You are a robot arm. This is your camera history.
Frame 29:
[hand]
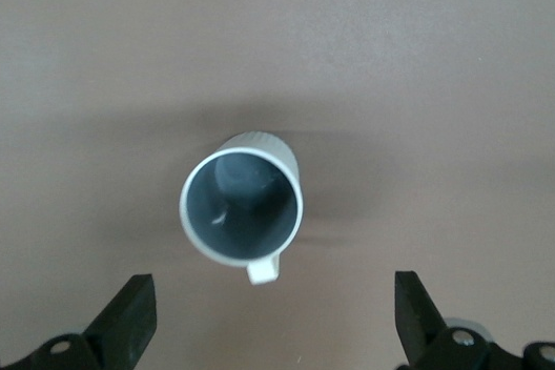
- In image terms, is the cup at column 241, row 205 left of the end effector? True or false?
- true
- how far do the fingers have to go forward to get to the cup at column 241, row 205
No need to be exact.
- 8 inches
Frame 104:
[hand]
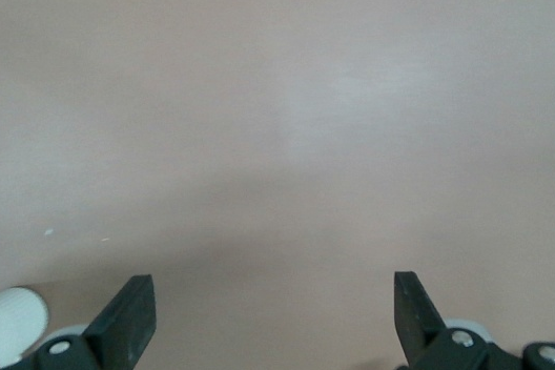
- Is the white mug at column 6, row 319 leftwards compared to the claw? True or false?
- true
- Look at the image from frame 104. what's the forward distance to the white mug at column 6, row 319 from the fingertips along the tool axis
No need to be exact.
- 10 inches
